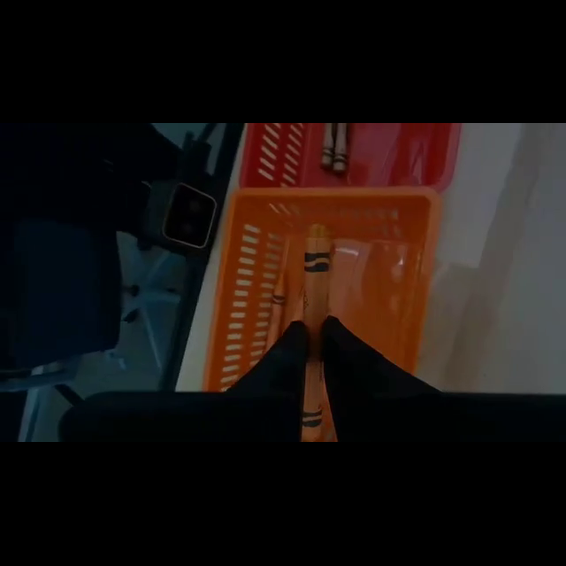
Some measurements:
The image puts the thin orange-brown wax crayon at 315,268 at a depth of 9.8 cm.
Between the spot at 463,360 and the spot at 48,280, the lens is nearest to the spot at 463,360.
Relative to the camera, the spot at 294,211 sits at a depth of 17.3 cm.
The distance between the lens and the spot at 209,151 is 23.9 cm.
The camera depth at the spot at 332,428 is 18.7 cm.
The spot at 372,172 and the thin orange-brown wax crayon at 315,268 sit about 12.7 cm from each other.
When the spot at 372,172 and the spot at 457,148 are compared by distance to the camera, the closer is the spot at 457,148.
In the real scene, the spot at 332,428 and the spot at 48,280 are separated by 103.4 cm, point to point.
